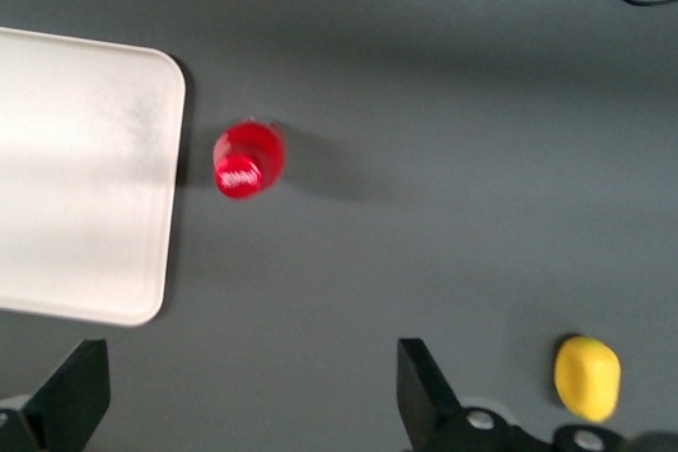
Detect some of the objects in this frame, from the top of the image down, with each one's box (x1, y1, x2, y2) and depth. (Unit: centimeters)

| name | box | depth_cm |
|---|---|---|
| red bottle | [214, 120, 285, 199] | 28.0 |
| yellow object | [555, 336, 621, 423] | 46.5 |

